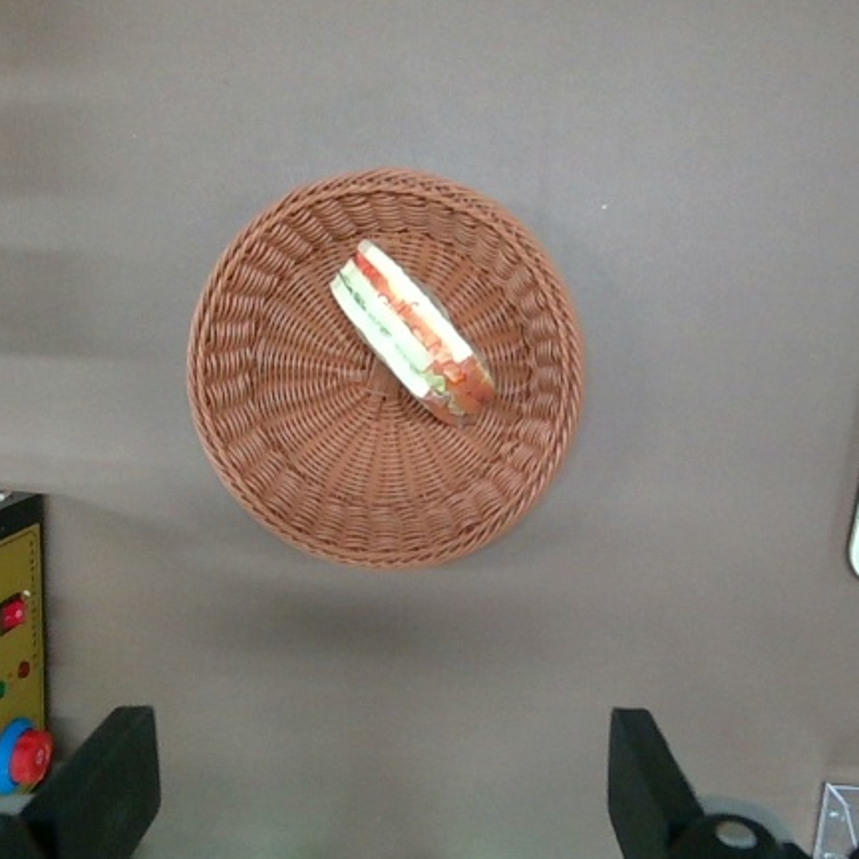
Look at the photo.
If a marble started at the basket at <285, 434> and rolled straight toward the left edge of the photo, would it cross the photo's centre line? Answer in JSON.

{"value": "no"}

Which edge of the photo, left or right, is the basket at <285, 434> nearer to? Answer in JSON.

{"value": "left"}

